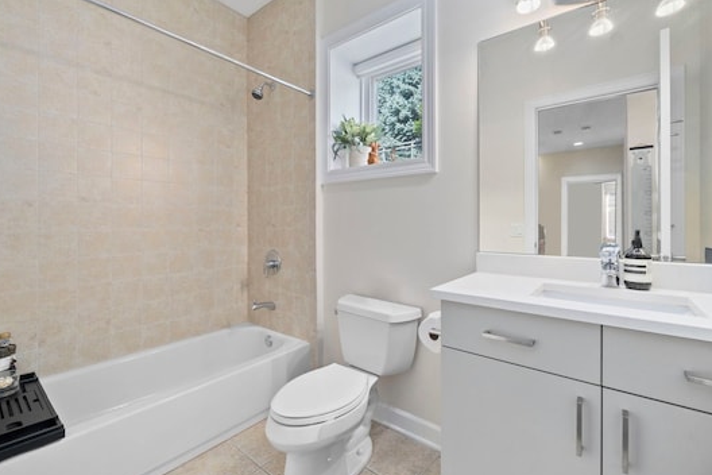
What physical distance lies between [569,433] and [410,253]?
975mm

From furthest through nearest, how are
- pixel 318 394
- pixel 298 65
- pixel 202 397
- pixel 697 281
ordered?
pixel 298 65, pixel 202 397, pixel 318 394, pixel 697 281

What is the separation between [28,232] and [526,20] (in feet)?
8.03

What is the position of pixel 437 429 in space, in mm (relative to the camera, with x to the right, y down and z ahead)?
(400, 928, 1681)

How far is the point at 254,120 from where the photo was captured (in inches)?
97.1

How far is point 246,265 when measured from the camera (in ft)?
8.51

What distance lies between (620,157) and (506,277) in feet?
1.96

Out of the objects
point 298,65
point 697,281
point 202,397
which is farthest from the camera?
point 298,65

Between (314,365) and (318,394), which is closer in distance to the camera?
(318,394)

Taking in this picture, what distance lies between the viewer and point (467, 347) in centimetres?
108

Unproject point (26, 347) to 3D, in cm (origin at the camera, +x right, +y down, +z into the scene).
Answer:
(-157, 52, 172)

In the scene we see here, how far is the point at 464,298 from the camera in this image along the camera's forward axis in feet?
3.49

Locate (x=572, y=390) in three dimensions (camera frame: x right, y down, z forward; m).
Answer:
(0.58, 0.40, 0.90)

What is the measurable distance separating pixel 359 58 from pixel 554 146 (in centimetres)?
134

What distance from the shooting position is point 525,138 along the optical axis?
53.3 inches

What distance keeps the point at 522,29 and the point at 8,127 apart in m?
2.33

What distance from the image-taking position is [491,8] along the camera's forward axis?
1399mm

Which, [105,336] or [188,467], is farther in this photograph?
[105,336]

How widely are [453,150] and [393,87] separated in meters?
0.81

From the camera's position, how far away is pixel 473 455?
3.56 feet

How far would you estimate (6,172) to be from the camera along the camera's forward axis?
5.31ft

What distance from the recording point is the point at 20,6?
163 cm
